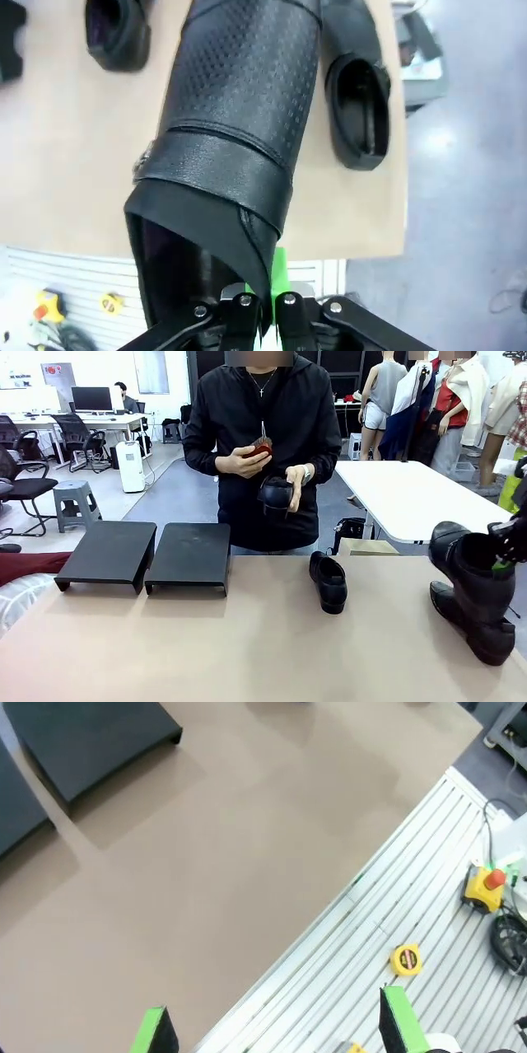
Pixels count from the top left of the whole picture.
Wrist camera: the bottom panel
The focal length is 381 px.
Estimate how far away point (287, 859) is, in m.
0.574
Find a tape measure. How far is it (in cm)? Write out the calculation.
Pixel: (406, 960)
Endpoints: (406, 944), (406, 976)
Size in the image = 976 - 944 = 32 px
True size ~ 6.0 cm
Depth = focal length * true size / size in the image = 381 * 6.0 / 32 = 71.4 cm
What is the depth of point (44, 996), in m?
0.439
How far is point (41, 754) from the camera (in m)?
0.465
